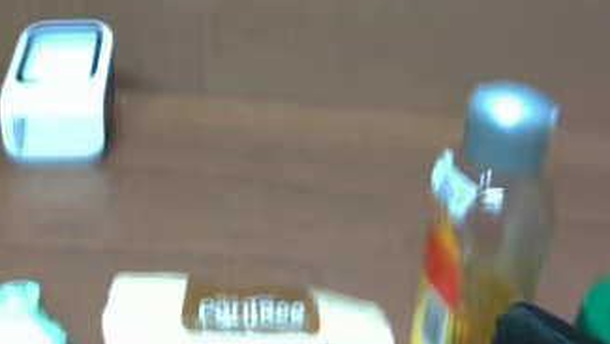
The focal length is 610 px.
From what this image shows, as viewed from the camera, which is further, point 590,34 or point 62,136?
point 590,34

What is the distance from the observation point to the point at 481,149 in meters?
0.247

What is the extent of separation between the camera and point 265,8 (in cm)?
59.4

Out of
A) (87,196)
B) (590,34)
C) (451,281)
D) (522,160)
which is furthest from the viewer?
(590,34)

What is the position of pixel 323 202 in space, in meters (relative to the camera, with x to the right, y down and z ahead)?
(0.012, 0.022, 0.480)

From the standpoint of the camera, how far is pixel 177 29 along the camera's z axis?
0.613m

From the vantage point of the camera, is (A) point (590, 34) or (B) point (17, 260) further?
(A) point (590, 34)

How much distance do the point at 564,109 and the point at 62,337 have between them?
1.616 feet

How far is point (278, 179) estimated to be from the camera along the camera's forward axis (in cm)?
50.4

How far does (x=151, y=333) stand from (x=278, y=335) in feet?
0.204

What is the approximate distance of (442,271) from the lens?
0.271m

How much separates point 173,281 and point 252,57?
12.96 inches

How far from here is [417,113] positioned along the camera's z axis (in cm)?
62.6

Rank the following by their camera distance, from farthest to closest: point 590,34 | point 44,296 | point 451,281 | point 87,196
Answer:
point 590,34, point 87,196, point 44,296, point 451,281

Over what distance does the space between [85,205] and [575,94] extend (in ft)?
1.483

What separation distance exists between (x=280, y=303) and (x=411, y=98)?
352mm

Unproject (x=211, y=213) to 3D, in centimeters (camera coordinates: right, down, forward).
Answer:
(-7.1, 3.1, 45.7)

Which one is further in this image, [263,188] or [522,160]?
[263,188]

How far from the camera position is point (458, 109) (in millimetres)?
624

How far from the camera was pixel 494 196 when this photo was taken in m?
0.250

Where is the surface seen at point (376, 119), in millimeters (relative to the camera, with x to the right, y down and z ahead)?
(67, -52, 609)

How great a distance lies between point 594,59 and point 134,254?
0.443m

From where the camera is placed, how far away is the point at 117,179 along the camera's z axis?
487 millimetres
